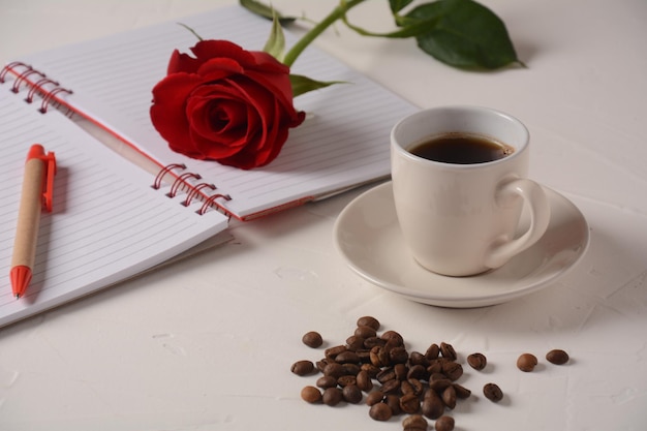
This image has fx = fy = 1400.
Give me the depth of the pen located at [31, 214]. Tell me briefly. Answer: It's about 0.687 m away.
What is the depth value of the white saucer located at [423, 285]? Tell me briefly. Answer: Around 0.642 m.
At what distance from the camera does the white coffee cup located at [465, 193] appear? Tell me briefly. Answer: Its depth is about 0.618 m.
